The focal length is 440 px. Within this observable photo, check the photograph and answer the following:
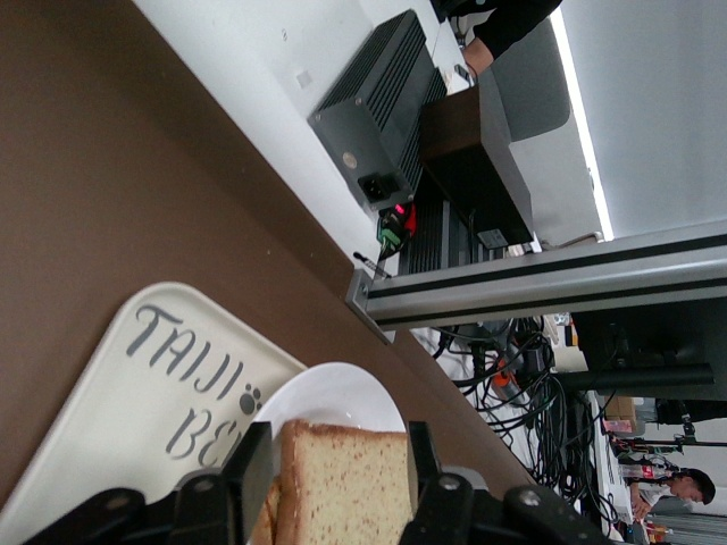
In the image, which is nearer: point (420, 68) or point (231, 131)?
point (231, 131)

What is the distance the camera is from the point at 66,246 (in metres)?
0.213

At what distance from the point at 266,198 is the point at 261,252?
4.5 centimetres

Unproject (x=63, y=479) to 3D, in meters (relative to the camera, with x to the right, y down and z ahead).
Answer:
(-0.135, 0.090, 0.194)

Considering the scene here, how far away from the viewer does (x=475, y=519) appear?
0.106 meters

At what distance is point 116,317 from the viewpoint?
0.221m

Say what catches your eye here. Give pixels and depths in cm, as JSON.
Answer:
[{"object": "plate", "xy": [331, 400], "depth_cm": 33.0}]

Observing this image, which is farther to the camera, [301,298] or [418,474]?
[301,298]

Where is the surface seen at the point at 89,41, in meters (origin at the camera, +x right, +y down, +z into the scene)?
(-0.152, -0.130, 0.239)

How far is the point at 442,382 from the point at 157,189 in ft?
1.361

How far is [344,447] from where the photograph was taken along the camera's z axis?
285 millimetres

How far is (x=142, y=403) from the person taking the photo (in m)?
0.230

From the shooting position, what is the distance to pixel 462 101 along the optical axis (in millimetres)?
464

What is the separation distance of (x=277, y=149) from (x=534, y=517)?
1.083ft

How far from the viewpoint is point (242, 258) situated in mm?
309

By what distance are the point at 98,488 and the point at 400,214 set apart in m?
0.381

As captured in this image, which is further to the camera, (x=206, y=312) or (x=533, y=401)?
(x=533, y=401)

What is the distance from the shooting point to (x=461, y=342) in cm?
62.4
